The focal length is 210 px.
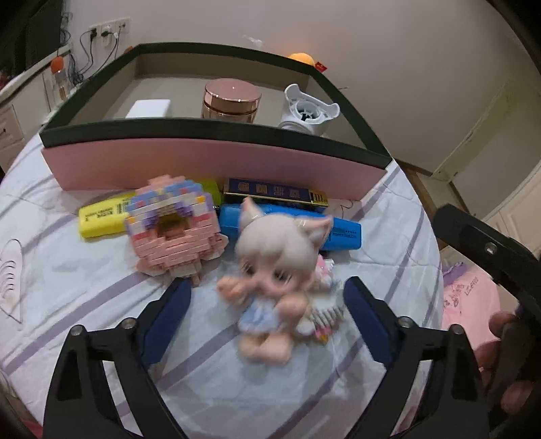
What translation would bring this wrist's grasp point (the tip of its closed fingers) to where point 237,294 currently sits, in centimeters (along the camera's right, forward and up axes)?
(-1.3, -3.6, 0.0)

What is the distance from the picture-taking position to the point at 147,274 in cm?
10.2

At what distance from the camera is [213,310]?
11.0 centimetres

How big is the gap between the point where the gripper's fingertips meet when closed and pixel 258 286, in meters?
0.037

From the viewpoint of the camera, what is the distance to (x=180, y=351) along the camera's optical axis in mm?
91

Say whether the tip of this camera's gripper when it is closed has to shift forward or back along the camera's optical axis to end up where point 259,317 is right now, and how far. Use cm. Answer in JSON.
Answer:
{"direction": "back", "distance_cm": 3.7}

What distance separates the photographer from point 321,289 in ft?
0.383

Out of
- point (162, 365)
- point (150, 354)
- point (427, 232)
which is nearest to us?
point (150, 354)

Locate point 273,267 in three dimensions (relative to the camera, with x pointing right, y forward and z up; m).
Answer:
(0.003, 0.093, -0.021)

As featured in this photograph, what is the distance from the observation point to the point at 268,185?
0.491 ft

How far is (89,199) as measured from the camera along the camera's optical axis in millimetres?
114

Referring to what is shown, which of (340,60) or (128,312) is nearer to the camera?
(128,312)

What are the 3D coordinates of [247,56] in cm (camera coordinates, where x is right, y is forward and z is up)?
(-2.8, 24.1, 25.1)

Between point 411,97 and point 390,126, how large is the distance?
35.8 cm

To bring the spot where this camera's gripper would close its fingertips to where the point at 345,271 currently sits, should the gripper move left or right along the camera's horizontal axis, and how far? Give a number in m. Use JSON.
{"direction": "right", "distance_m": 0.061}

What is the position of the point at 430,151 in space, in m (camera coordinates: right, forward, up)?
(1.977, 1.802, 0.844)

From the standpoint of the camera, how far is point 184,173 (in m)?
0.133

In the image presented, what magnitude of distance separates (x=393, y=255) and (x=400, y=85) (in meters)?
1.643

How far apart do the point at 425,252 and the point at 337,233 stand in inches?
5.95

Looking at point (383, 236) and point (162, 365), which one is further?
point (383, 236)

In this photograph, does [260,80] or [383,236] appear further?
[260,80]

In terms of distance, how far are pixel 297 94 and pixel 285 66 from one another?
146 mm

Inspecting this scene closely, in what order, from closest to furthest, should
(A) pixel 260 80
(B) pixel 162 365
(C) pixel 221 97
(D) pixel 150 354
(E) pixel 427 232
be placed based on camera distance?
(D) pixel 150 354 → (B) pixel 162 365 → (C) pixel 221 97 → (E) pixel 427 232 → (A) pixel 260 80

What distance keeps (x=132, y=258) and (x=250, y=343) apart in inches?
3.37

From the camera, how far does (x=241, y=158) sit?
0.132m

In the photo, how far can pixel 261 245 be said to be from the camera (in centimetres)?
9.1

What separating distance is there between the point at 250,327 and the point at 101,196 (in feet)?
0.447
